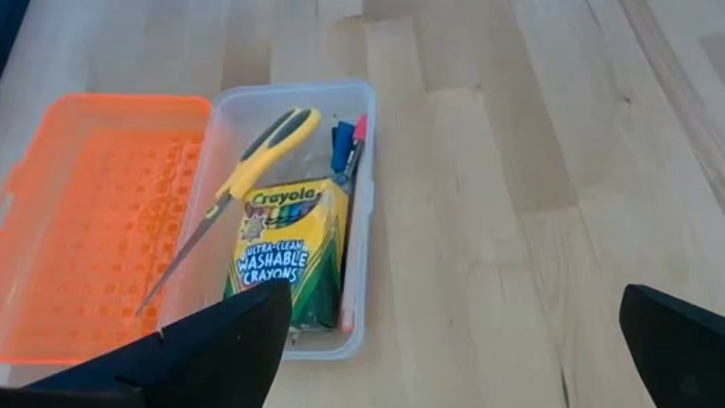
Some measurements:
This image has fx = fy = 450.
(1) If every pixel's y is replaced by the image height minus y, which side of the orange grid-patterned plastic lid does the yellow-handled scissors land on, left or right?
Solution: Right.
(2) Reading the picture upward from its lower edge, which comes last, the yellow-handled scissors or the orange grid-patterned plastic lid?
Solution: The yellow-handled scissors.
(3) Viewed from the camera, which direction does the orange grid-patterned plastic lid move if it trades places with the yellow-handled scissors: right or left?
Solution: Right.
